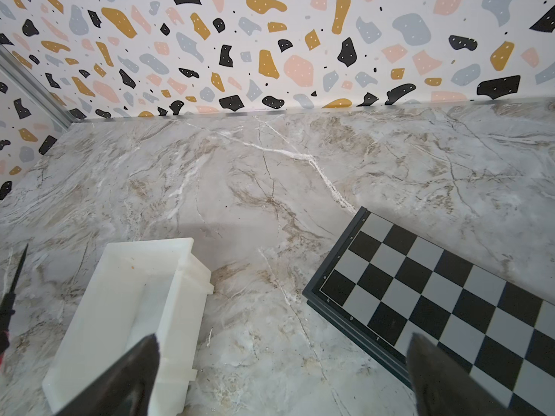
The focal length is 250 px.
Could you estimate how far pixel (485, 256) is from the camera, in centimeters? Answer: 27.9 centimeters
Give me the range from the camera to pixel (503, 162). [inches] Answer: 13.1 inches
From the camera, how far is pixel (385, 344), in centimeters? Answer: 22.9 centimeters
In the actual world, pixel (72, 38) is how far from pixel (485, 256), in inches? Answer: 31.8 inches
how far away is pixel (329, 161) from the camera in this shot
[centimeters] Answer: 41.2 centimeters
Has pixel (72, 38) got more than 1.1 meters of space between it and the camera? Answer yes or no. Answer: no
